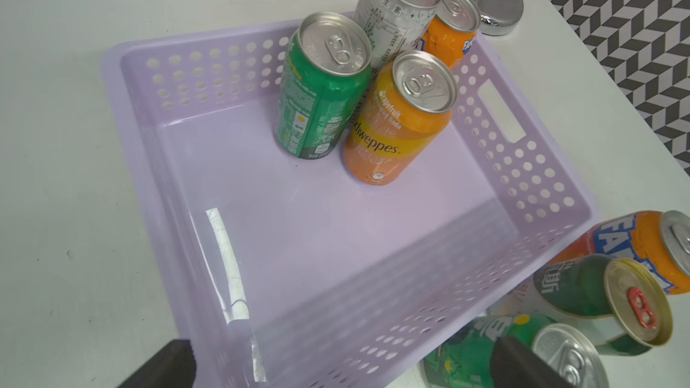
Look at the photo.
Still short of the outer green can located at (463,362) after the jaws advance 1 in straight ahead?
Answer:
Yes
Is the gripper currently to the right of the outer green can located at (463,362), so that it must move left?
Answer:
No
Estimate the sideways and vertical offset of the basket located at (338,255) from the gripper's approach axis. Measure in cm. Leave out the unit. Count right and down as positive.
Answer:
(0.9, 10.7)
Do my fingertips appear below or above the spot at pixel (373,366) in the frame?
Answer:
Above
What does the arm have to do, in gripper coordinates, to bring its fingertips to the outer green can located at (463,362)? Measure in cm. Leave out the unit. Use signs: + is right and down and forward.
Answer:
(9.3, 12.3, 7.6)
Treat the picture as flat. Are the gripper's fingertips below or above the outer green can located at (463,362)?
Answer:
Above
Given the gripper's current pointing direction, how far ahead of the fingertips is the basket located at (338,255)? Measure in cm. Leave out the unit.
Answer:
15.9
